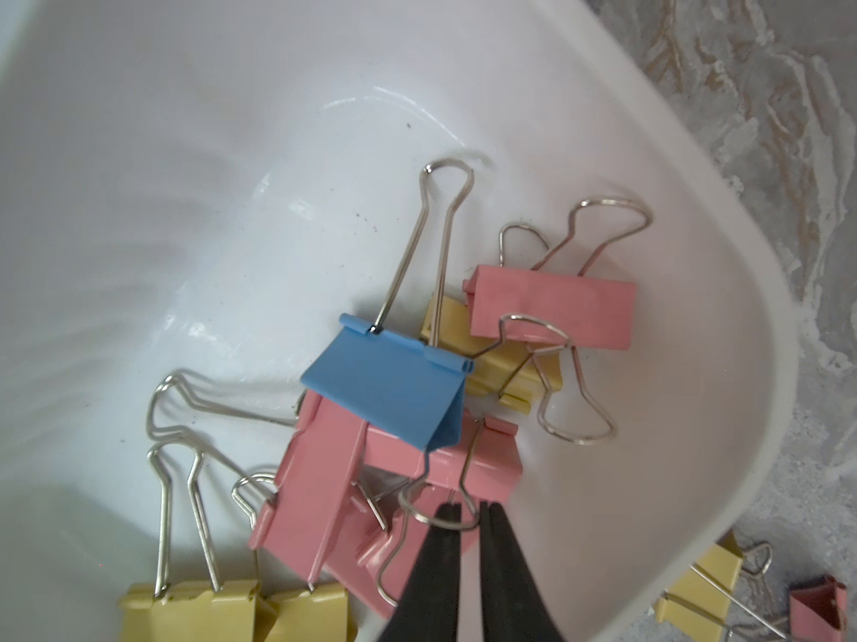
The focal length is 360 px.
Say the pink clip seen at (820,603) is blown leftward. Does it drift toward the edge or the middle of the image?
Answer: The middle.
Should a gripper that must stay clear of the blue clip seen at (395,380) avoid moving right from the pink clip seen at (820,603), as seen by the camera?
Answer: No.
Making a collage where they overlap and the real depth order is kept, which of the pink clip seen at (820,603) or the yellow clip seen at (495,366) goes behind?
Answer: The pink clip.
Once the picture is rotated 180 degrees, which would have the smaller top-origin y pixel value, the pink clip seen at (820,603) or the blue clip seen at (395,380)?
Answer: The pink clip.
